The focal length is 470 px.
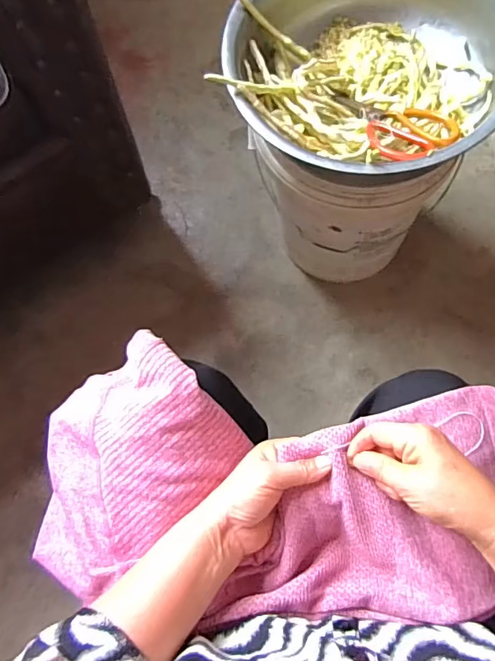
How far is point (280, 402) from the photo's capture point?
2.735ft

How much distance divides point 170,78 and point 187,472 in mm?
930

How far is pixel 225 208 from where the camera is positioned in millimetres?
965

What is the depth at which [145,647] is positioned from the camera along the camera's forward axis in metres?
0.347

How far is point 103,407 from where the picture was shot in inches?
17.05

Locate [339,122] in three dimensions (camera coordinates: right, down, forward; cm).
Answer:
(12.0, -26.6, 58.7)

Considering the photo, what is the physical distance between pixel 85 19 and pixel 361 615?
2.264 ft

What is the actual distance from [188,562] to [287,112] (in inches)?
19.53

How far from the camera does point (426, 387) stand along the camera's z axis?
46.9 cm

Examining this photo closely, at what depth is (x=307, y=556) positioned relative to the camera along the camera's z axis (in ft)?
1.332

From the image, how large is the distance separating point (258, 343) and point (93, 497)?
49.4 centimetres

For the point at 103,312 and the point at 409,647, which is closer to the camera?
the point at 409,647

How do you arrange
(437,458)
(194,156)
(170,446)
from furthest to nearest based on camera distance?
(194,156) > (170,446) > (437,458)

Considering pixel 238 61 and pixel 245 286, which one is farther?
pixel 245 286

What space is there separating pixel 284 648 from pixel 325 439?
0.156 meters

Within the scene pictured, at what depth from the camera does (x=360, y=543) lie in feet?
1.296

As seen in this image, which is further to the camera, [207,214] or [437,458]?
[207,214]

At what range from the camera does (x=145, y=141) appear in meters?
1.018

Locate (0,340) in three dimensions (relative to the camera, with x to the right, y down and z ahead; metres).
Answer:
(-0.445, 0.018, 0.915)

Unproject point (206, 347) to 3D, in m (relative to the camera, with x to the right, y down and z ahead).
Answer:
(-0.072, 0.032, 0.888)

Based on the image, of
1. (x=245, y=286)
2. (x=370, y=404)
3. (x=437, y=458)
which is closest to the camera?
(x=437, y=458)

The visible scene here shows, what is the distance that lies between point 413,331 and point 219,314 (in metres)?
0.368

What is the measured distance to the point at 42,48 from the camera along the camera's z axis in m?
0.552
